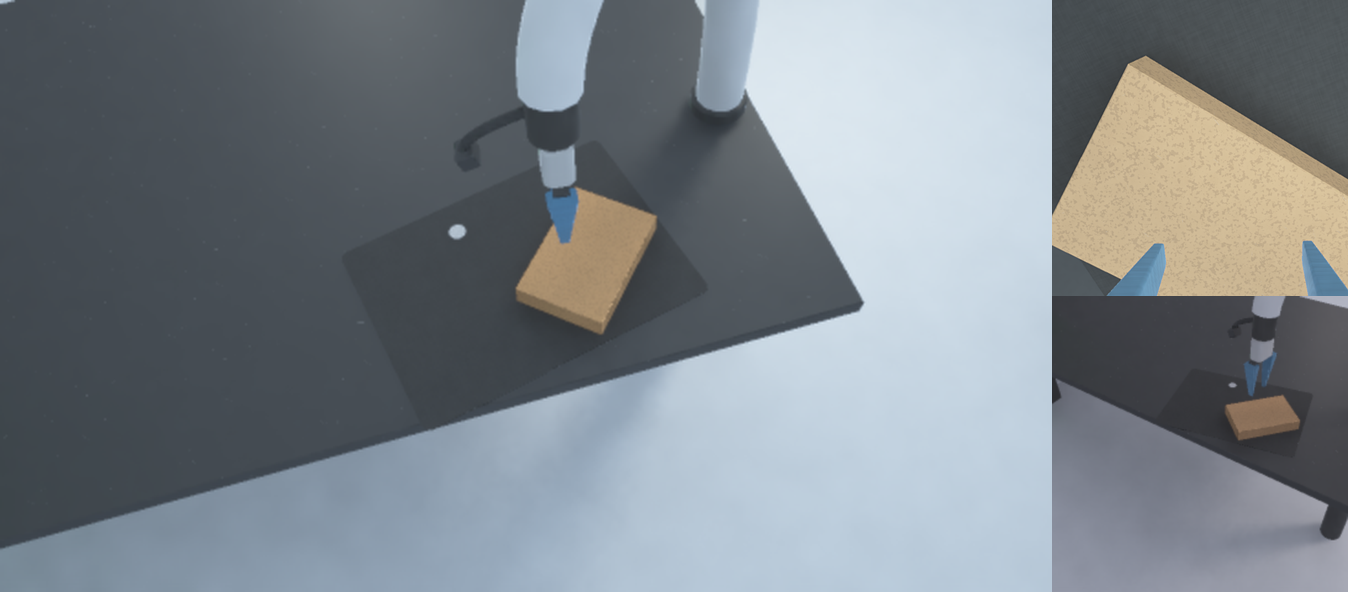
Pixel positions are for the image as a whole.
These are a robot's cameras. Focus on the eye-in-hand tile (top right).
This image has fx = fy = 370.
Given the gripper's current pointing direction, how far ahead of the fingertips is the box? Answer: 5.9 cm
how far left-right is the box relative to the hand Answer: Left: 1.4 cm
